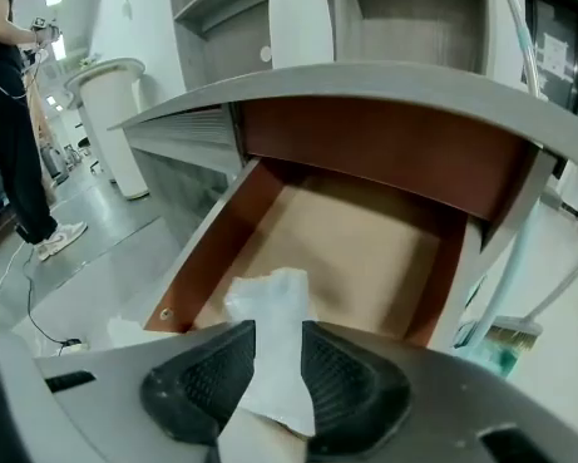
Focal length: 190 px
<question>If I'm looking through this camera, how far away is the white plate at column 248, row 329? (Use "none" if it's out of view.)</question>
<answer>none</answer>
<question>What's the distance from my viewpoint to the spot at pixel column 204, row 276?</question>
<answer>The camera is 17.5 cm from the spot at pixel column 204, row 276.</answer>
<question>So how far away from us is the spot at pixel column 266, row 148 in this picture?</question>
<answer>It's roughly 15.7 cm from the lens.</answer>
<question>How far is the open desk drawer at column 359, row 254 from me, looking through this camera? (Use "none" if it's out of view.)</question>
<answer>Somewhere near 17.0 cm.</answer>
